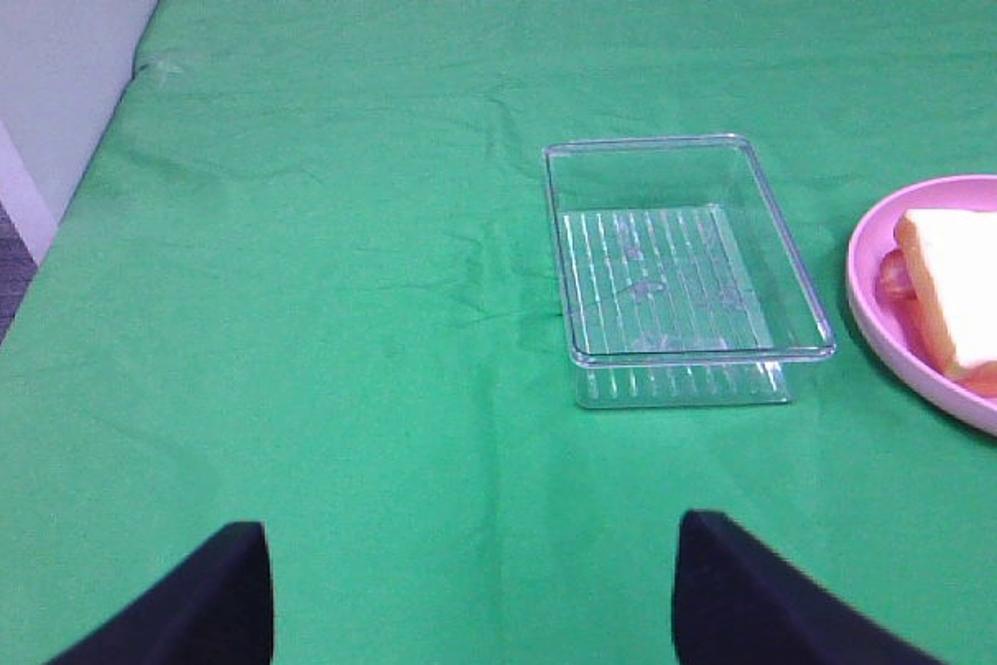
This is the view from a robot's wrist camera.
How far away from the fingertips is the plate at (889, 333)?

That's about 434 mm.

